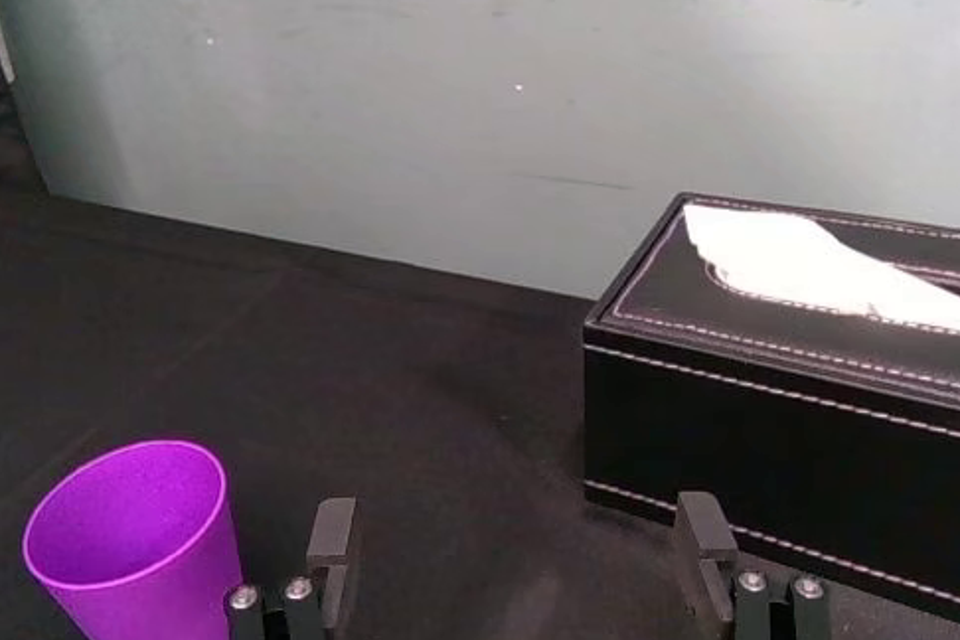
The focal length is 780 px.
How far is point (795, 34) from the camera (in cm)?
58.7
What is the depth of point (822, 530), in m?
0.288
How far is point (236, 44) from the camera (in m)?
0.883
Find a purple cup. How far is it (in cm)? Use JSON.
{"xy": [129, 542], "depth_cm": 29.1}
